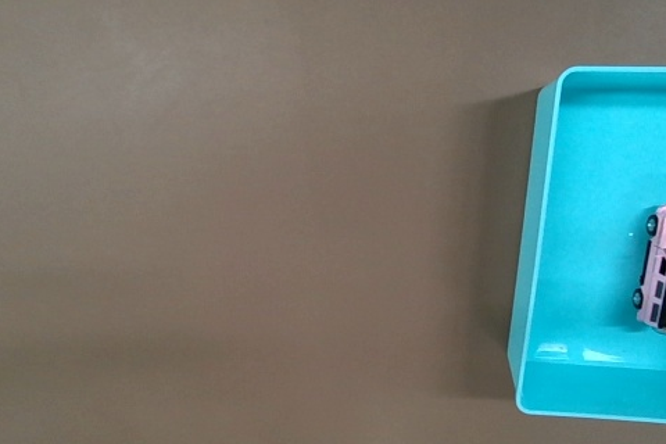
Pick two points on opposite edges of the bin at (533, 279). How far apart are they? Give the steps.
Physical span ~ 31.5 cm
Opposite edges: (638, 67), (638, 421)
Apparent span = 421 - 67 = 354 px
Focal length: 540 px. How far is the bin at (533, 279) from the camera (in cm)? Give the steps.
Depth = focal length * physical span / apparent span = 540 * 31.5 / 354 = 48.1 cm
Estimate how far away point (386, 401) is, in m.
0.63
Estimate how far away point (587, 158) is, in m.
0.54
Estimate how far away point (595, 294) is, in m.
0.57
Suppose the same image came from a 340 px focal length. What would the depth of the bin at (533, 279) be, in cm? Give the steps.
Depth = focal length * physical span / apparent span = 340 * 31.5 / 354 = 30.3 cm
